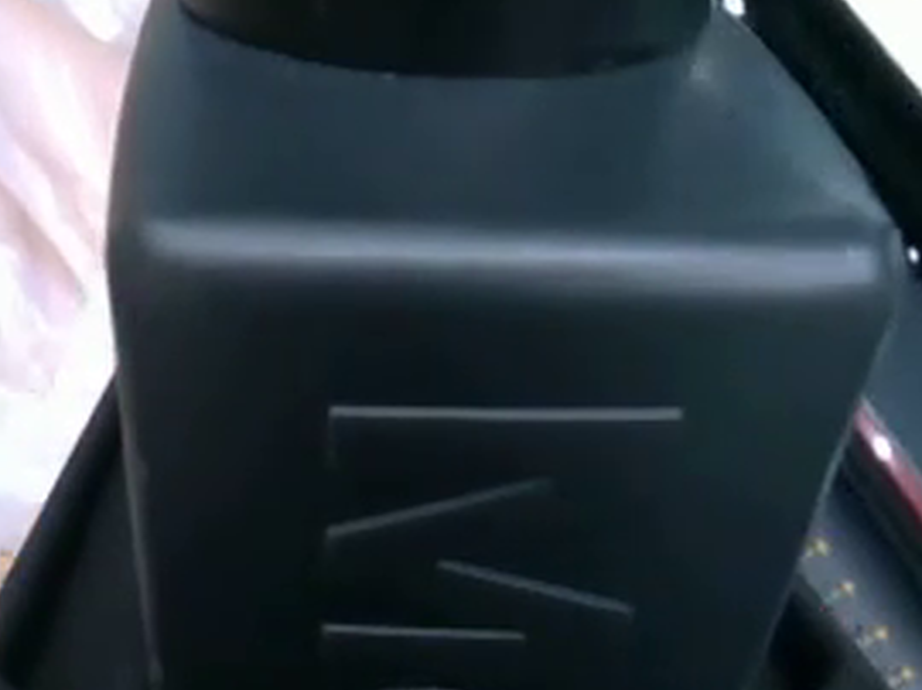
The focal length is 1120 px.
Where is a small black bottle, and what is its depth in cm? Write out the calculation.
Position in the image: (510, 251)
Edge pixels: (121, 363), (869, 363)
Size in pixels = 869 - 121 = 748 px
Physical size ≈ 3.4 cm
Depth = focal length * physical size / size in pixels = 1120 * 3.4 / 748 = 5.1 cm
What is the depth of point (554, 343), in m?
0.05
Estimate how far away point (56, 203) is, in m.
0.46
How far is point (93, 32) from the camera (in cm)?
40.5
